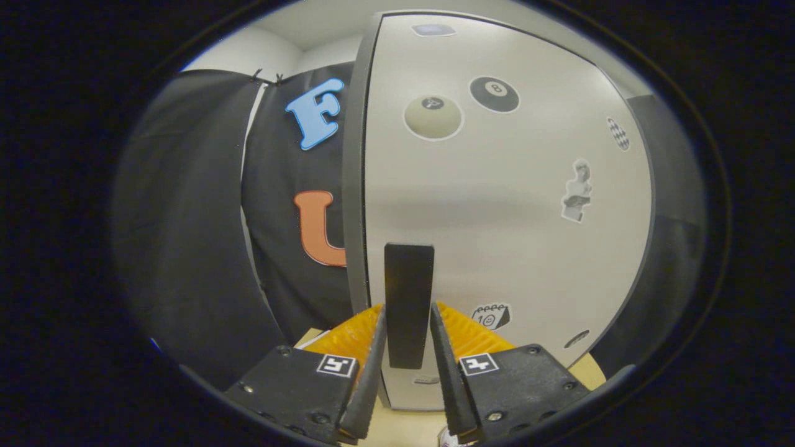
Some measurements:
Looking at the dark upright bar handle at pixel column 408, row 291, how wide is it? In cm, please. 3.1 cm
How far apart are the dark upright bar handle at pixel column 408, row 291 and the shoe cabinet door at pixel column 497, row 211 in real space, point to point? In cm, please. 9.6 cm
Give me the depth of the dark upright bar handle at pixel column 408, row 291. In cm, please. 12.9 cm
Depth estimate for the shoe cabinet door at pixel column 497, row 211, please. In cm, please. 14.5 cm
